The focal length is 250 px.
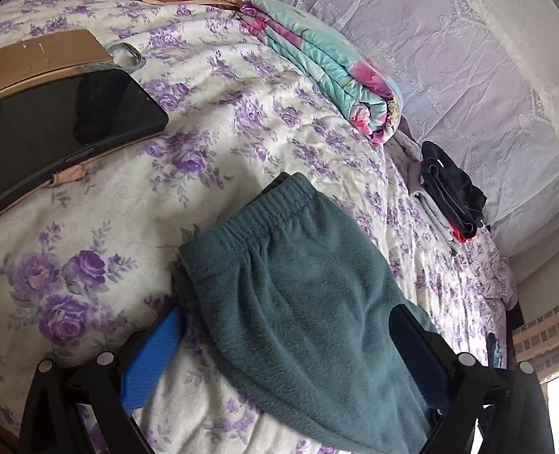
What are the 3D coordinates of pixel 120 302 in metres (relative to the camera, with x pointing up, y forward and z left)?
(-0.028, 0.077, 0.061)

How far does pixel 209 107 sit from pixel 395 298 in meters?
0.214

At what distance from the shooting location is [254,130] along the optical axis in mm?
210

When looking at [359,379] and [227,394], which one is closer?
[227,394]

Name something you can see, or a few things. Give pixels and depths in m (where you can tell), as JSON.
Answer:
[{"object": "folded floral quilt", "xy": [329, 65], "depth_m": 0.409}, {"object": "brown case", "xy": [40, 60]}]

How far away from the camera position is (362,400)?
11.9cm

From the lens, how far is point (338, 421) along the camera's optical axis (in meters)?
0.100

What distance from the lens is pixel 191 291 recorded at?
9.9 centimetres

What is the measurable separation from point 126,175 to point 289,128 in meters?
0.199

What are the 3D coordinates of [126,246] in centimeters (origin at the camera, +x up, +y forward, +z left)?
(-0.7, 8.9, 6.3)

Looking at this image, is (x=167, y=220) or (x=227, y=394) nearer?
(x=227, y=394)

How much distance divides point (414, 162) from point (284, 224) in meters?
0.710

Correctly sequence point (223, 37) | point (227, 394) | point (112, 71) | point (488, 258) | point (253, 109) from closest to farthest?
point (227, 394) < point (112, 71) < point (253, 109) < point (223, 37) < point (488, 258)

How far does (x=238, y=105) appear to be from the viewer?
195mm

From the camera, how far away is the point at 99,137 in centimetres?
10.1

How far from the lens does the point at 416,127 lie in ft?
2.436

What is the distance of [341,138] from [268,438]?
1.209 ft

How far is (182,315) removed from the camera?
0.305 ft
